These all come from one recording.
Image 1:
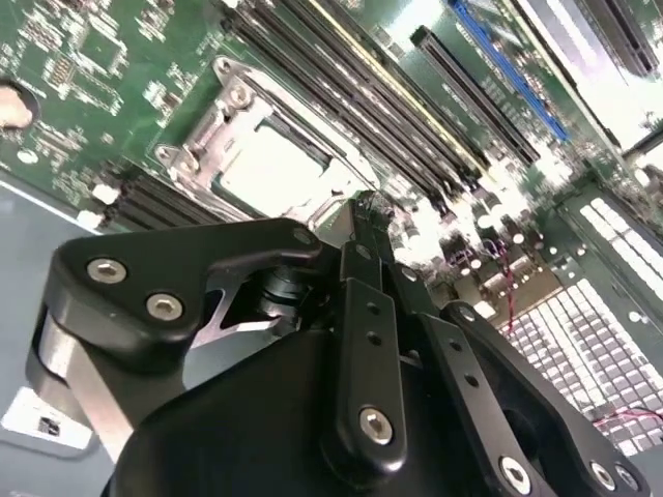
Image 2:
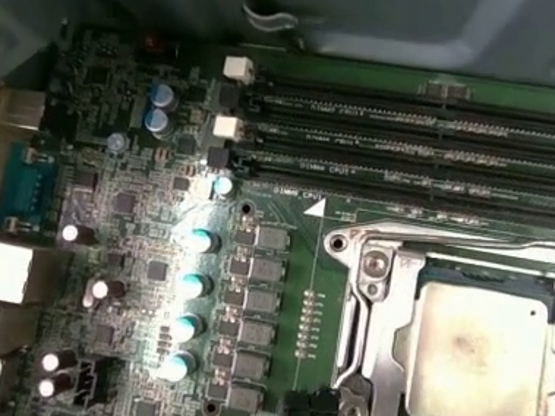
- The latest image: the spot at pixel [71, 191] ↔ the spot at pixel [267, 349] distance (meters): 0.088
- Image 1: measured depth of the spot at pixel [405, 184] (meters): 0.228
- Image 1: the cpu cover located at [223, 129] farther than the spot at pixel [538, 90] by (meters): 0.035
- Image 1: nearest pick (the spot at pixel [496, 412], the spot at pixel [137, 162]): spot at pixel [496, 412]
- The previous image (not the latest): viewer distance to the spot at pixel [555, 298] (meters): 0.234
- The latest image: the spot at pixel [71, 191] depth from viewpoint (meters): 0.205
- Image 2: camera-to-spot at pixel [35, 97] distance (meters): 0.183
